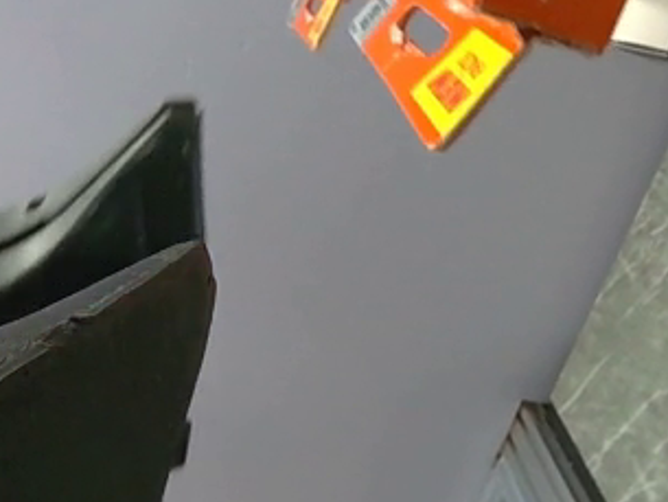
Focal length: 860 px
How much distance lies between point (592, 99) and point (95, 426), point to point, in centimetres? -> approx. 78.0 centimetres
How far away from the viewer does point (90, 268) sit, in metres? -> approx. 0.367 metres
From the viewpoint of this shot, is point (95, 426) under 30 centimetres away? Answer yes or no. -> yes
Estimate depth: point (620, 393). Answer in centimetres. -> approx. 80.7 centimetres
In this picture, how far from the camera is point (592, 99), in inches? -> approx. 32.3 inches
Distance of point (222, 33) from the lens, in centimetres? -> approx. 75.9 centimetres
